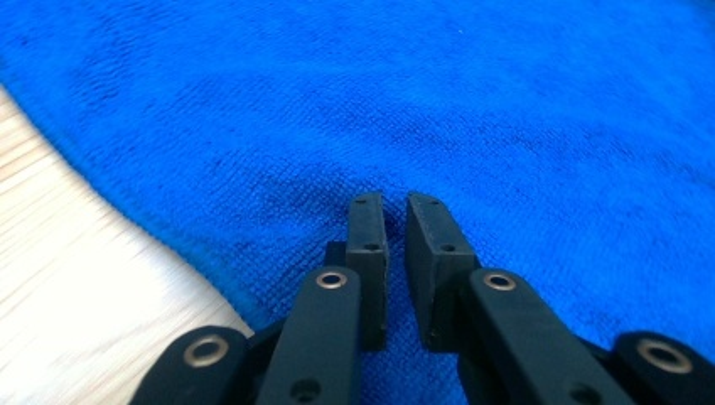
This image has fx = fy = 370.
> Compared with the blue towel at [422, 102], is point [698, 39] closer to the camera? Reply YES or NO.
NO
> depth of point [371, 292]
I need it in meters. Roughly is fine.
0.08 m
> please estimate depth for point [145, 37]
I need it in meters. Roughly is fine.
0.16 m
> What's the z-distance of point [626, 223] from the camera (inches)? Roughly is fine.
7 in
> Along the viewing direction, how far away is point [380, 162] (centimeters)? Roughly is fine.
16 cm
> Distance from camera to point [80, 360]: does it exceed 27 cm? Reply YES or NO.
NO
